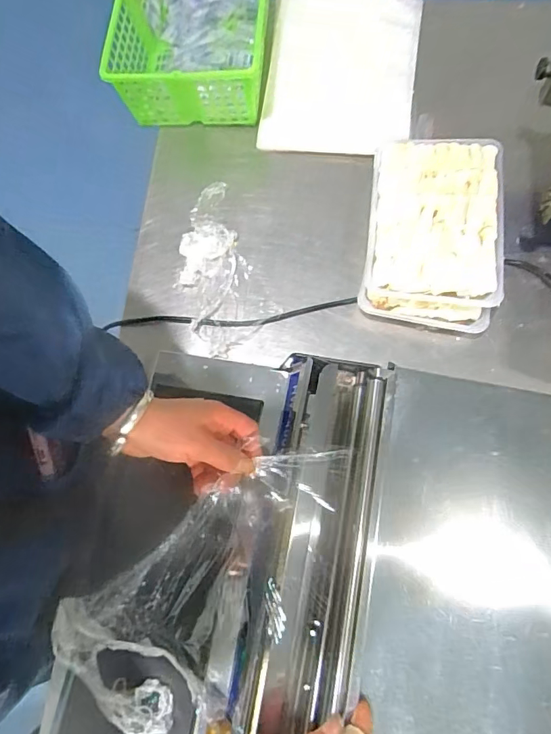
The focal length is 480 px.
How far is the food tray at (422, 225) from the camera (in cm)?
63.0
